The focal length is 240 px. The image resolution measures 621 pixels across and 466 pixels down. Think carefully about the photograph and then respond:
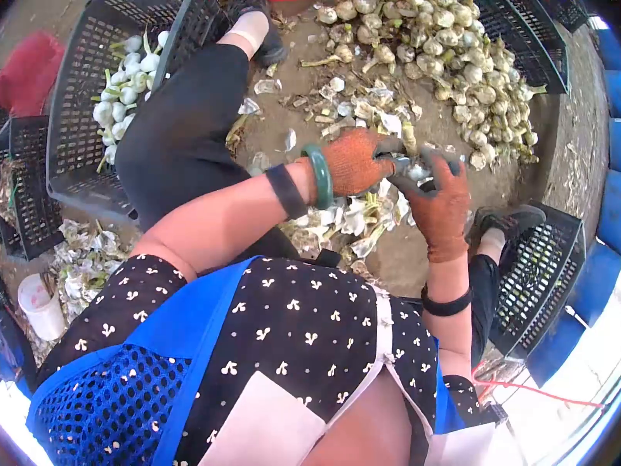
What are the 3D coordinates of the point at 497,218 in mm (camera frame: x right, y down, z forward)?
(551, -36, 539)

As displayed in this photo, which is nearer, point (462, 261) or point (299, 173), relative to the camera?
point (299, 173)

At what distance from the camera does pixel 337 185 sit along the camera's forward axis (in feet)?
0.76

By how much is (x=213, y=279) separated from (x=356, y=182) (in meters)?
0.16

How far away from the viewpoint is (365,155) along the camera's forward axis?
230mm

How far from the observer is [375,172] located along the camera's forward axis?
23.7 cm

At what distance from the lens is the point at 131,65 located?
316 mm

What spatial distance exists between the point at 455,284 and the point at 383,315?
0.493 ft

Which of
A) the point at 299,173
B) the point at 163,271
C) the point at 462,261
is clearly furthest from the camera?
the point at 462,261

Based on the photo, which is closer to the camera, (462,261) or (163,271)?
(163,271)

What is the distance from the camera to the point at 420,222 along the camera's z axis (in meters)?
0.28

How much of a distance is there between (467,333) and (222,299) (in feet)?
1.07

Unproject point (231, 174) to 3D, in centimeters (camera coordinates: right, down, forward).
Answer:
(-9.8, -7.2, 27.8)

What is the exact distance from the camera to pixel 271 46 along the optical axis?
15.22 inches

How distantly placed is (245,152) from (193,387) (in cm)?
49.8

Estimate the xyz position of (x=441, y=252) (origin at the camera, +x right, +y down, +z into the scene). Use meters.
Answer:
(0.164, 0.026, 0.268)

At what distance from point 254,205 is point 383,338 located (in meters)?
0.17

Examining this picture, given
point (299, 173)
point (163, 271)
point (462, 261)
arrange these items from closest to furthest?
point (163, 271) → point (299, 173) → point (462, 261)

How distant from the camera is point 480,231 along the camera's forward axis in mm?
609

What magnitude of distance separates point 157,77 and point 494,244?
827 millimetres

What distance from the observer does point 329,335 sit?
154mm

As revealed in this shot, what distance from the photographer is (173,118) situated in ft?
0.76
